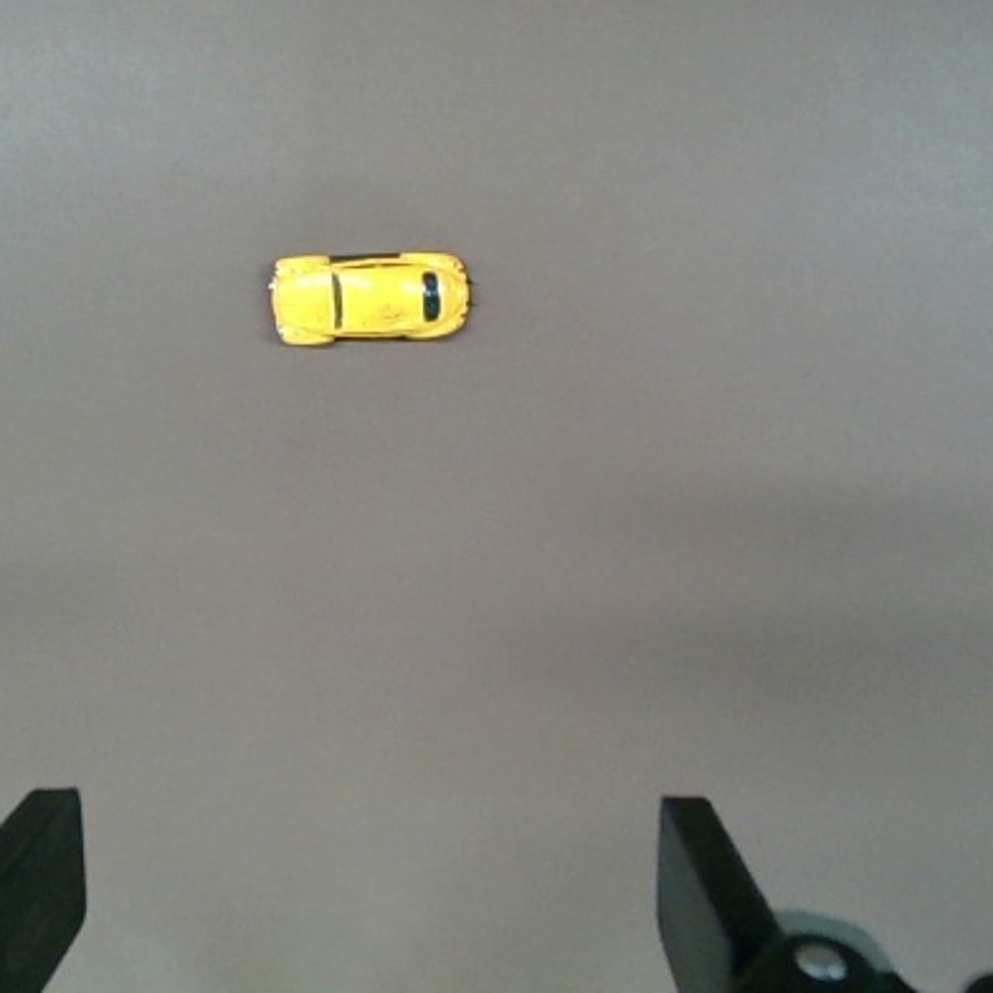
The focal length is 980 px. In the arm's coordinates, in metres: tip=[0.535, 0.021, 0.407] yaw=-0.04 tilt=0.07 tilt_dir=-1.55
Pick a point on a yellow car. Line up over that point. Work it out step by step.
Yellow car: pixel (363, 292)
Where the gripper would land: (415, 431)
Gap right in the image ≈ -0.026 m
Gap up in the image ≈ 0.080 m
Image right, in the arm's axes = (cos(yaw), sin(yaw)) = (cos(-0.04), sin(-0.04)) = (0.999, -0.040)
Image up, in the arm's axes = (-sin(yaw), cos(yaw)) = (0.040, 0.999)
Move = gap right * image right + gap up * image up = -0.026 * (0.999, -0.040) + 0.080 * (0.040, 0.999) = (-0.023, 0.081) m
Target = tip + move = (0.535, 0.021) + (-0.023, 0.081) = (0.512, 0.102) m
Distance to move = sqrt((-0.023)^2 + 0.081^2) = 0.084 m
Lined up to begin with (within 0.02 m)? 0.084 >= 0.02, so no
